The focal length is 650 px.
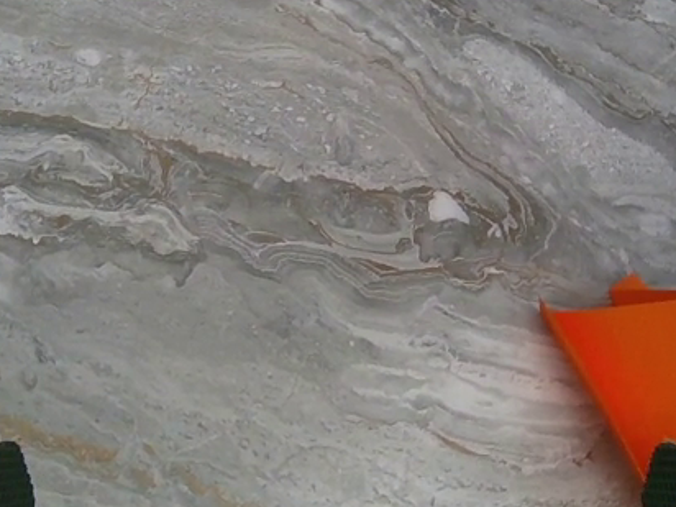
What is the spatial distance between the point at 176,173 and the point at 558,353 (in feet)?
0.614

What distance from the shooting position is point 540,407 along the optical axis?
283 mm

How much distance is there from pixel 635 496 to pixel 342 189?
0.185 m

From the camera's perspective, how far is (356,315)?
0.895 ft

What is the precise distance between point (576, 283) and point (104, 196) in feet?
0.743

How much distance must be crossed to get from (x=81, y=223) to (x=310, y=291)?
3.76 inches

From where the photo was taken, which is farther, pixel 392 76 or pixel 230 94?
pixel 392 76

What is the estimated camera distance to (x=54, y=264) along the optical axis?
23.9cm

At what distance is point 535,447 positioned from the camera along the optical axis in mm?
274

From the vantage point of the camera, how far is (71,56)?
0.924ft

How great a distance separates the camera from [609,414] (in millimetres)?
278

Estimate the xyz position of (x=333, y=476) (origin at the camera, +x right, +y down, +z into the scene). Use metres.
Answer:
(-0.002, 0.082, 0.240)

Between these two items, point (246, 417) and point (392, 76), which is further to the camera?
point (392, 76)

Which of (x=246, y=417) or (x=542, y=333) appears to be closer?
(x=246, y=417)

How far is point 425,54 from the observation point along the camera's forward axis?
0.361 m

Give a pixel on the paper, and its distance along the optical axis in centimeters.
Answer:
[652,358], 27.8 centimeters

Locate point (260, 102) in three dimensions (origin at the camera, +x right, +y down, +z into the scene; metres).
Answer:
(-0.037, -0.072, 0.306)

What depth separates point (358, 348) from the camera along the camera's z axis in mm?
266
